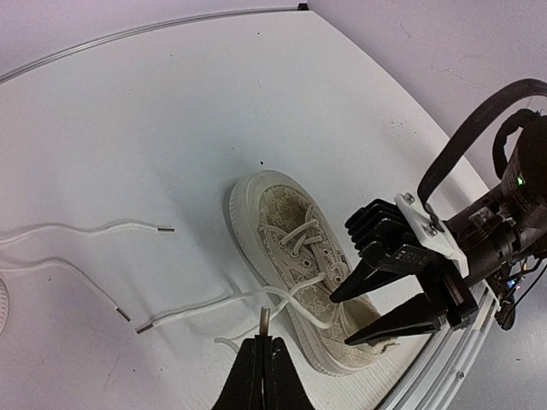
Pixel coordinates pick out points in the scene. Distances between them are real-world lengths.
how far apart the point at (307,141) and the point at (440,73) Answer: 45.0 cm
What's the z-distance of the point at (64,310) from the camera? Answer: 23.4 cm
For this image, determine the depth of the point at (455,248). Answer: 15.0 cm
